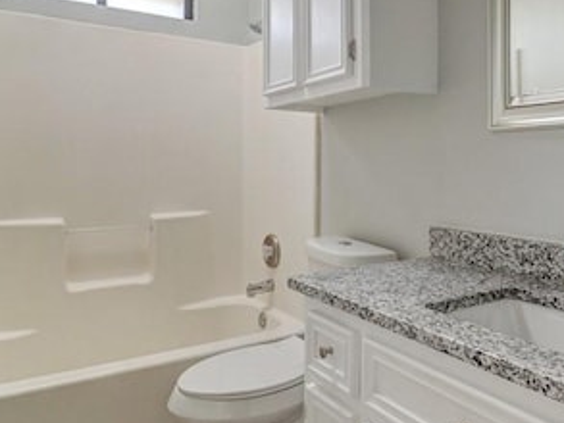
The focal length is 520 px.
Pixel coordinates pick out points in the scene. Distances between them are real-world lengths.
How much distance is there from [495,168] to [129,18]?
2764 millimetres

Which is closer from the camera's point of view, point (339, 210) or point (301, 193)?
point (339, 210)

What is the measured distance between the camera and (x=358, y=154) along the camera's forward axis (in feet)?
6.86

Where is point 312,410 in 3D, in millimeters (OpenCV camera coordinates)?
(100, 539, 1486)

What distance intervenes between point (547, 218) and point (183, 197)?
2315 mm

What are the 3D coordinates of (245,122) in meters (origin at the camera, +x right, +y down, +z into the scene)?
(-0.20, -0.58, 3.34)

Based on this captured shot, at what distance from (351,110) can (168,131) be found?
1.44m

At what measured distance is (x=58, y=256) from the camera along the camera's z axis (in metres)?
2.95

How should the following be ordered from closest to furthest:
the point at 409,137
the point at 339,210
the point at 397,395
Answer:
the point at 397,395, the point at 409,137, the point at 339,210

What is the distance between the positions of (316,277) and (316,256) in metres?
0.49

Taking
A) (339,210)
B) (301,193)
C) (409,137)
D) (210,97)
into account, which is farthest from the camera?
(210,97)

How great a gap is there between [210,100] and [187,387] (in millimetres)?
1872

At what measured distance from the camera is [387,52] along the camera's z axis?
1.60 metres

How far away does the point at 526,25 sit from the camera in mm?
1357

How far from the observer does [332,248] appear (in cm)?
195

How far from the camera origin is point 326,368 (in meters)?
1.42

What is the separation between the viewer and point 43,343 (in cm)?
292

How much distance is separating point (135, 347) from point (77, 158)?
3.52ft

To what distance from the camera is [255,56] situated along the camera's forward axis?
128 inches

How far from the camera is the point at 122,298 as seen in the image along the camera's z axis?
3.09 m

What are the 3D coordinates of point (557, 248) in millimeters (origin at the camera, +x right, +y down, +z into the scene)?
(737, 99, 1298)

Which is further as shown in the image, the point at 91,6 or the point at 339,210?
the point at 91,6

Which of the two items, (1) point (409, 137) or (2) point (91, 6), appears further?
(2) point (91, 6)
